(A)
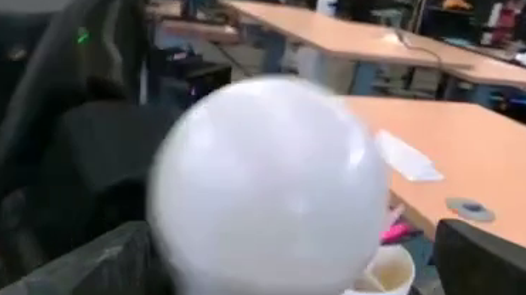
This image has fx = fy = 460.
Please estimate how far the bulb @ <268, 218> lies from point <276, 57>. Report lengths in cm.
302.5
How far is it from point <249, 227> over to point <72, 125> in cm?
8.8
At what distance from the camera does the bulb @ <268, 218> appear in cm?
10.2
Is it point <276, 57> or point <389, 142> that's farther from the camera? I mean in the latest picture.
point <276, 57>
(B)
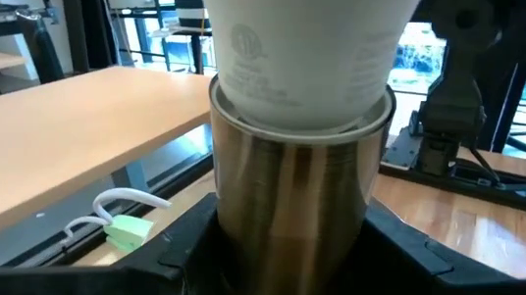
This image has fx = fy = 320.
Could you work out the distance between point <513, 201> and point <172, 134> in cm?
60.8
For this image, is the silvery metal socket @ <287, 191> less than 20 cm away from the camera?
yes
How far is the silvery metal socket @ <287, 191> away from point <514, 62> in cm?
84.1
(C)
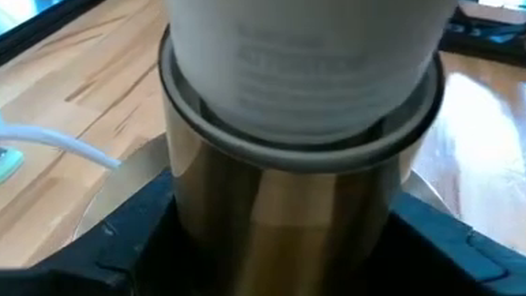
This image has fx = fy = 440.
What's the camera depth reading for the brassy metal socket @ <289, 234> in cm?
6.9
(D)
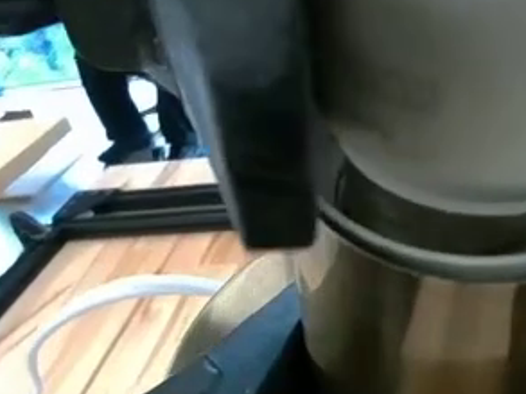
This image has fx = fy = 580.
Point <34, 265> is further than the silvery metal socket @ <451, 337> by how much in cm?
55.4
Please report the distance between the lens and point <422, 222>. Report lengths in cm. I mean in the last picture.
5.8
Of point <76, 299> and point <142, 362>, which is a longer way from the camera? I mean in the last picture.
point <76, 299>
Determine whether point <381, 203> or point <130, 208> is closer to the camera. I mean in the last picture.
point <381, 203>
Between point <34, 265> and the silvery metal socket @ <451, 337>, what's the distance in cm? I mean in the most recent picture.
60.7
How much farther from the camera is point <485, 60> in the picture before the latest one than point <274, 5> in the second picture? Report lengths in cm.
50.1
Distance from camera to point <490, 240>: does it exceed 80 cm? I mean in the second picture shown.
no
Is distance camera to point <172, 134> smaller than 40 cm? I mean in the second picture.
no
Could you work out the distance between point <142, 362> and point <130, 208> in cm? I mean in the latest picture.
23.0
